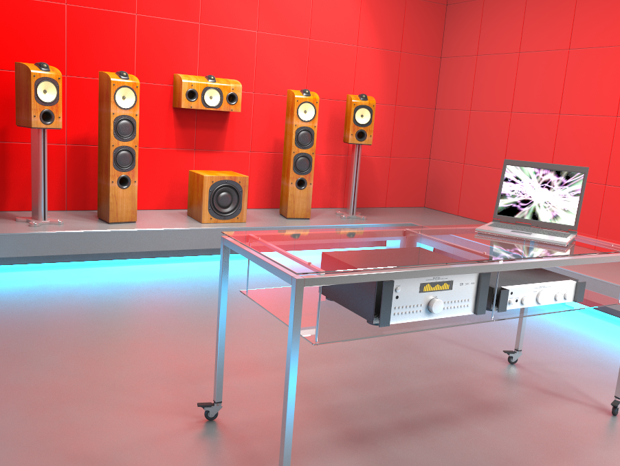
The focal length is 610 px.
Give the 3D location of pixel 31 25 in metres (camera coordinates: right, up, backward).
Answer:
(-1.96, 1.46, -4.27)

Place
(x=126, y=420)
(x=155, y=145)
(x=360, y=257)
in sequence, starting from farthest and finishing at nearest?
(x=155, y=145) → (x=126, y=420) → (x=360, y=257)

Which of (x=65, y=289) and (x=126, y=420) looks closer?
(x=126, y=420)

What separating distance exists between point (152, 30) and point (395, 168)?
2649mm

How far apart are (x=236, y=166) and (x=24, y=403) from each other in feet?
10.8

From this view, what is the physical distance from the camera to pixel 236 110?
489 cm

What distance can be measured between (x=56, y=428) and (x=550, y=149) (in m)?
4.26

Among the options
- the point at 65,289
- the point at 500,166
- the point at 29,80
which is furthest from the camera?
the point at 500,166

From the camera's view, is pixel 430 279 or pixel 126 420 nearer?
pixel 430 279

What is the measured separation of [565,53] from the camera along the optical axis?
482 cm

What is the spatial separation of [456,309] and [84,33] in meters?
3.67

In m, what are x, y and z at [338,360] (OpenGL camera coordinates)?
(0.13, -0.59, -2.82)

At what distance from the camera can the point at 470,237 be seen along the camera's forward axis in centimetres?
231

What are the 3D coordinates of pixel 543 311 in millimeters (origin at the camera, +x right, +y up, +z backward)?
(825, -277, -2165)

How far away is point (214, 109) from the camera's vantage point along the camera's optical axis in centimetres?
480

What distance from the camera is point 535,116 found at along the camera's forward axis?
16.7 ft

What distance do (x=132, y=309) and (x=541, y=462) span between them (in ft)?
7.08

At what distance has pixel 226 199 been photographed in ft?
15.1

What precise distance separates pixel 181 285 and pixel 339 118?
254 centimetres

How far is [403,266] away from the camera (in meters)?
1.78

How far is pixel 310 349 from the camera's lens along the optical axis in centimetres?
293

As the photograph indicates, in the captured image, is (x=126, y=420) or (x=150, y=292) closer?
(x=126, y=420)

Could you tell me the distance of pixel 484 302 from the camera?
201 cm
